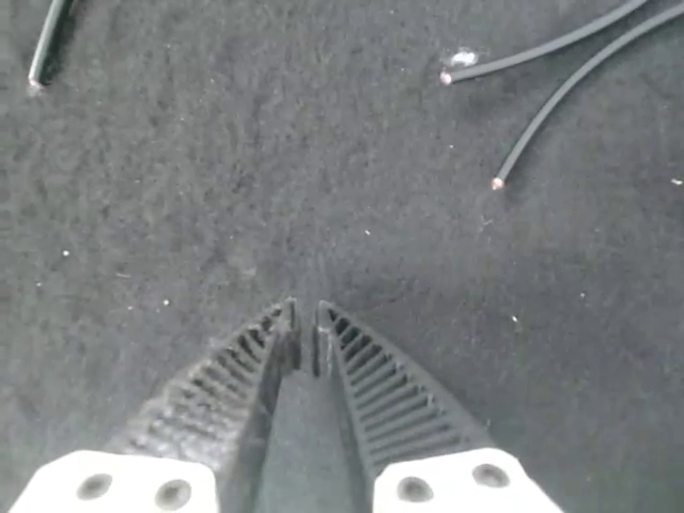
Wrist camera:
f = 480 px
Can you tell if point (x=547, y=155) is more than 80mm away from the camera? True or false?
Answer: true
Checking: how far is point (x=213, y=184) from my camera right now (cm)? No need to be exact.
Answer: approx. 14cm
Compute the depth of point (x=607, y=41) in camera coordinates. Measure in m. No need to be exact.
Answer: approx. 0.14m
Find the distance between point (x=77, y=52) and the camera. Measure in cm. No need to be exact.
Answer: approx. 15cm
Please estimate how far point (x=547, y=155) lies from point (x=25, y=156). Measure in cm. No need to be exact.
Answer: approx. 15cm
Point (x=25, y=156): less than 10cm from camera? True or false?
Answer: false
